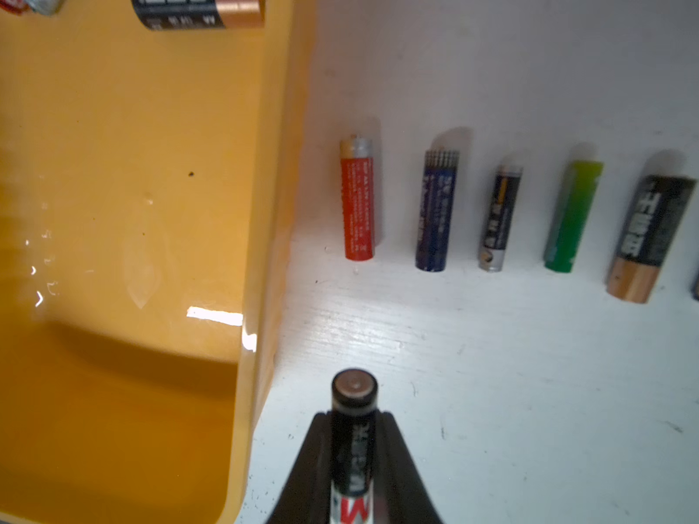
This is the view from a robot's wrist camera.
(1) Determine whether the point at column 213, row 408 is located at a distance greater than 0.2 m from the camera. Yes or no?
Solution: no
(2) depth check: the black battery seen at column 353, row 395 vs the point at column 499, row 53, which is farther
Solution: the point at column 499, row 53
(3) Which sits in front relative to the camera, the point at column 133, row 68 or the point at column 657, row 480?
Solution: the point at column 133, row 68
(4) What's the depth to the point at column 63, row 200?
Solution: approx. 0.143 m
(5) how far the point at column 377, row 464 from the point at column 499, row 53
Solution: approx. 0.138 m
